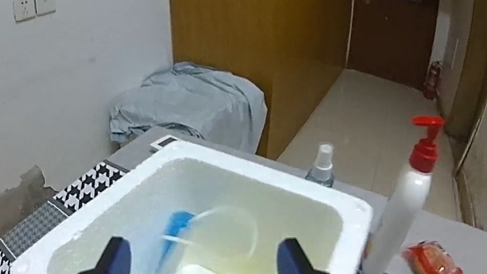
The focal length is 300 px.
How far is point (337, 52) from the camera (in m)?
2.664
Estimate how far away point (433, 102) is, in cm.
261.4
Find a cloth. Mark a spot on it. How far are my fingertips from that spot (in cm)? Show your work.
Where the fingertips would meet: pixel (205, 248), depth ≈ 12.9 cm
Cloth: pixel (215, 105), depth ≈ 123.7 cm
Forward = object depth − fingertip depth = 123.7 − 12.9 = 110.8 cm
Right of the fingertips ≈ 4.9 cm
Down from the fingertips ≈ -28.0 cm
Distance = √(forward² + right² + down²) = √(110.8² + 4.9² + (-28.0)²) = 114.4 cm
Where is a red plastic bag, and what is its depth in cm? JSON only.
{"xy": [428, 259], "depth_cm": 28.8}
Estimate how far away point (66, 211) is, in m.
0.425
